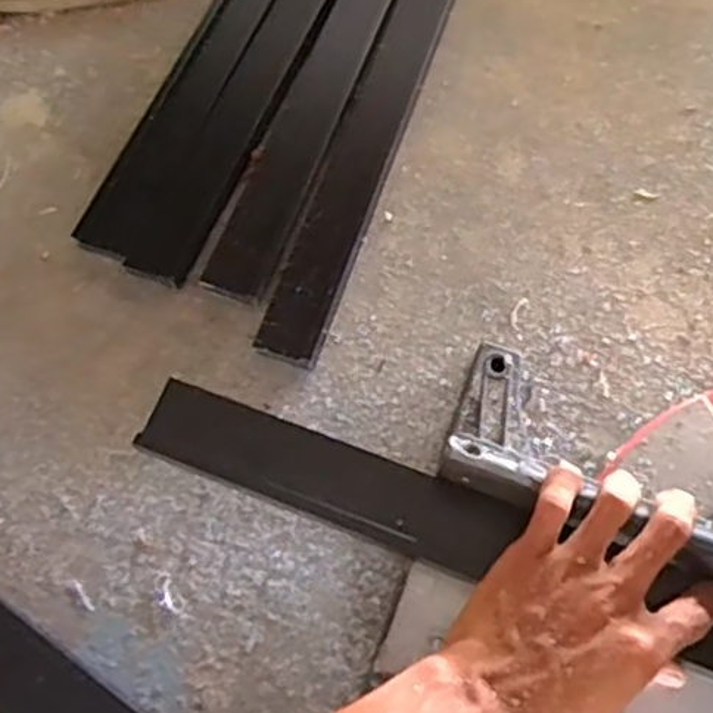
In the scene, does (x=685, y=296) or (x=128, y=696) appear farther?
(x=685, y=296)

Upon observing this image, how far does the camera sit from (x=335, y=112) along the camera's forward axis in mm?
680

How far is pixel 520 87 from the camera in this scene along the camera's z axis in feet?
2.283

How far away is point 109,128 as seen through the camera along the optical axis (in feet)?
2.228

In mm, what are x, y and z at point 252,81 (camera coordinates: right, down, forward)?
(-86, -226, 694)

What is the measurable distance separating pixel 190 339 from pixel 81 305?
8.8 centimetres

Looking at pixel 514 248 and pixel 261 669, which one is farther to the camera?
pixel 514 248

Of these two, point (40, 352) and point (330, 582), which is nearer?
point (330, 582)

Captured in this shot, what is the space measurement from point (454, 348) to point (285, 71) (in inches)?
10.65

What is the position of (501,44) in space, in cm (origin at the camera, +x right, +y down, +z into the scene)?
(12.3, -26.3, 70.6)

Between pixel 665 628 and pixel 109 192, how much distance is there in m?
0.478

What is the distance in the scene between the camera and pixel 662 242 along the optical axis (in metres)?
0.639

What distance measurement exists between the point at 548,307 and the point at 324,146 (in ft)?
0.695

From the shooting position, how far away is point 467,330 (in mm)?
628

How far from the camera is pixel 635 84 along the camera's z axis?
2.258ft

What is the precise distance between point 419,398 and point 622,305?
0.162 metres

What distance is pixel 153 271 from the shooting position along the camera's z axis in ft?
2.099

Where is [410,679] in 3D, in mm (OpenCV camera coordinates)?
(24, 142, 422)

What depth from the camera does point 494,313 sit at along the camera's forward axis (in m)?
0.630

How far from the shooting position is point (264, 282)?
2.083 ft

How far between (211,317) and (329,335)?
0.289 ft
